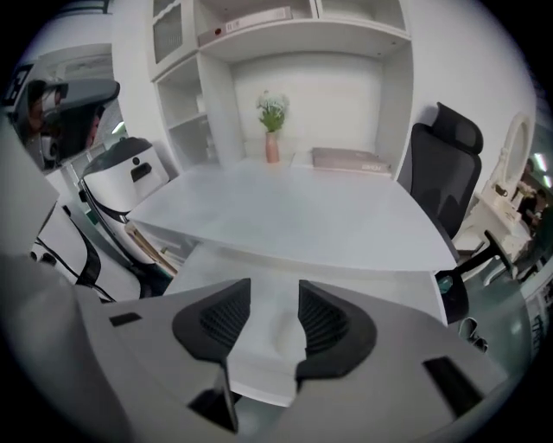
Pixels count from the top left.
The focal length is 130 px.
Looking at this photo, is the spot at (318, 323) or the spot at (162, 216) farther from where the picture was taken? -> spot at (162, 216)
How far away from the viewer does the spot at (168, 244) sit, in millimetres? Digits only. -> 344
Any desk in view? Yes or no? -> Yes.
